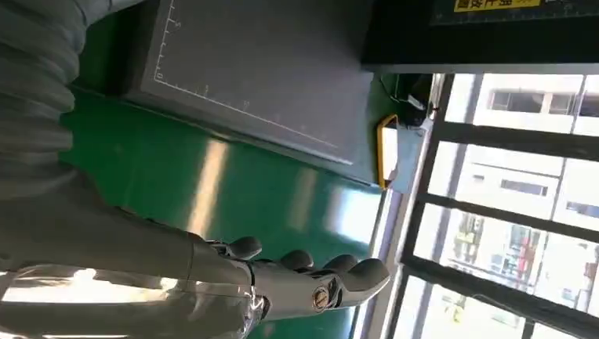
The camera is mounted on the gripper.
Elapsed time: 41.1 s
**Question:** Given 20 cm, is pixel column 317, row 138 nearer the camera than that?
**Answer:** No.

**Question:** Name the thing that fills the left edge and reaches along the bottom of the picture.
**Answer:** a grey robotic arm and hand

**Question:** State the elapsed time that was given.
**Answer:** The elapsed time is 41.1 s.

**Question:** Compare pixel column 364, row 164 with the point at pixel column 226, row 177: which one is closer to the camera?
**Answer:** point at pixel column 226, row 177

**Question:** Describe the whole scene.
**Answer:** A grey robotic arm with a jointed, fingered hand stretches across the left and bottom of a tilted view. Beyond it are a shiny green surface and a dark flat panel with white scale markings. Bright windows on the right look out toward another building.

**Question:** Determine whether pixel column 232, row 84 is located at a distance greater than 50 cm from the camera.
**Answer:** No.

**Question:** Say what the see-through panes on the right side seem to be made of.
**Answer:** glass

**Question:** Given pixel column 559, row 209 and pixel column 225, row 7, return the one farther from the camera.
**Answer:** pixel column 559, row 209

